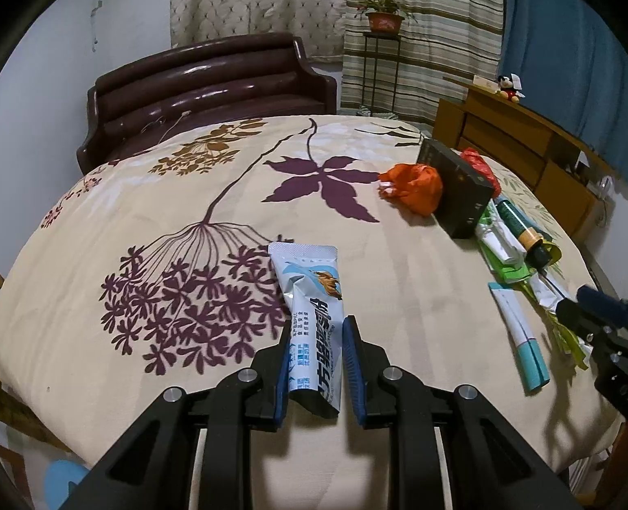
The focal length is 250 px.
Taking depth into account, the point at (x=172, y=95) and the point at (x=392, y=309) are 85.6 inches apart.
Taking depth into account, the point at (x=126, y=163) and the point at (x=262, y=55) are 78.5 inches apart.
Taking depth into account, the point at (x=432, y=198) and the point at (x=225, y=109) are 71.6 inches apart.
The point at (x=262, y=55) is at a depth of 62.6 inches.
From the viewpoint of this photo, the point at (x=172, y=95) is 56.5 inches away.
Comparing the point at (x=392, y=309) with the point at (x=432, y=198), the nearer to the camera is the point at (x=392, y=309).
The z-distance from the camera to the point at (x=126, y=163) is 12.7 inches.
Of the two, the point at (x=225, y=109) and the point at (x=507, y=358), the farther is the point at (x=225, y=109).
